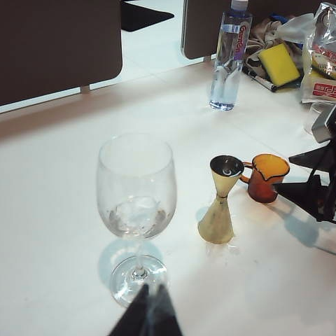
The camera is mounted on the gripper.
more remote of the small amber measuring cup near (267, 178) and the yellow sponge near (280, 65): the yellow sponge
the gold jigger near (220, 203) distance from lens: 42.6 cm
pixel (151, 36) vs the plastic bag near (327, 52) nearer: the plastic bag near (327, 52)
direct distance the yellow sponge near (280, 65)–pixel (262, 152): 33.6 cm
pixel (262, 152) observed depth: 62.5 cm
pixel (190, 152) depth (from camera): 61.7 cm
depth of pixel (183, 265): 42.4 cm
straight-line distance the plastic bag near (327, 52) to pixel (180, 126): 44.1 cm
